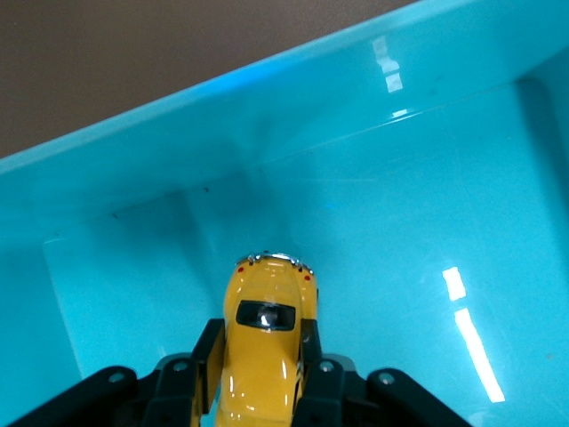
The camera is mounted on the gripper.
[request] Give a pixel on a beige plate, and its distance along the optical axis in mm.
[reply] beige plate not visible
